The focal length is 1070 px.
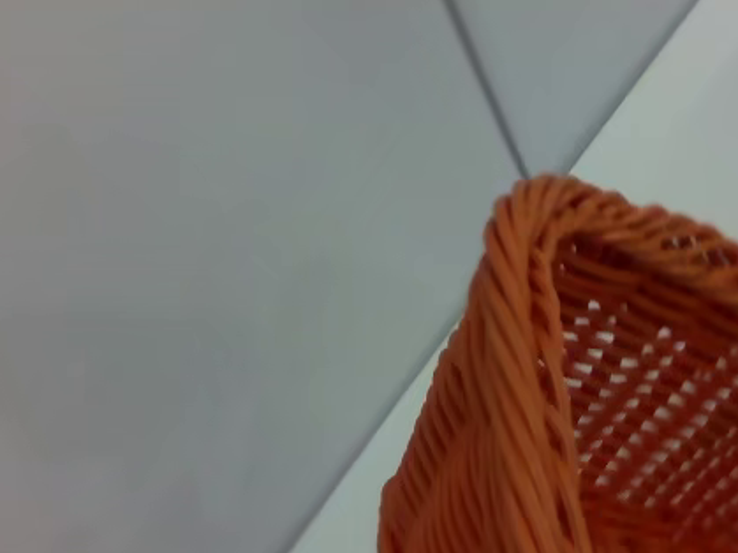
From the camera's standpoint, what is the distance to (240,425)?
17.05 inches

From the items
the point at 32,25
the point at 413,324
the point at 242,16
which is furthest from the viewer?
the point at 413,324

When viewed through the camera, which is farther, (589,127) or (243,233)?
(589,127)

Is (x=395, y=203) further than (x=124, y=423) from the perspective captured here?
Yes

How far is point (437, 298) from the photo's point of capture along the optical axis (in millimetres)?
500

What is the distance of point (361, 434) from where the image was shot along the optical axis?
495 millimetres

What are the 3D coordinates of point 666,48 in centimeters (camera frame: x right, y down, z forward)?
(14.5, -11.2, 55.2)

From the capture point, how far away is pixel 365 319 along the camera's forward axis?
0.466 metres

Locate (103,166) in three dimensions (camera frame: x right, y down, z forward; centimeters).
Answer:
(-8.5, -3.5, 33.9)

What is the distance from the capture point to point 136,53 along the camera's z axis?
334 millimetres

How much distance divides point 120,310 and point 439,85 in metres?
0.167

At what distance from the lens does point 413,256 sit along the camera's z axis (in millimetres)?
475

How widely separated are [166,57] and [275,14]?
4.7cm

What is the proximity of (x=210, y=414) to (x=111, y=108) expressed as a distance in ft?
0.453

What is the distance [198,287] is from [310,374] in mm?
83

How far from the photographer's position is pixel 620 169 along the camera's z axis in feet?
1.711

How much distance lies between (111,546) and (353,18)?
219mm

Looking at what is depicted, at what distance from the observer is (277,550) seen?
48.0 centimetres

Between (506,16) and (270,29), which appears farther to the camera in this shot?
(506,16)

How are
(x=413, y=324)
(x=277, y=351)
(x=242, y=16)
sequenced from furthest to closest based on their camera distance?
1. (x=413, y=324)
2. (x=277, y=351)
3. (x=242, y=16)

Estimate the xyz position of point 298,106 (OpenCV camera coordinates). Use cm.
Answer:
(-2.6, -6.2, 39.3)

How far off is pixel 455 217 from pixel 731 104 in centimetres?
13.9

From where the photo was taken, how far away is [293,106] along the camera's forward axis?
0.391 m
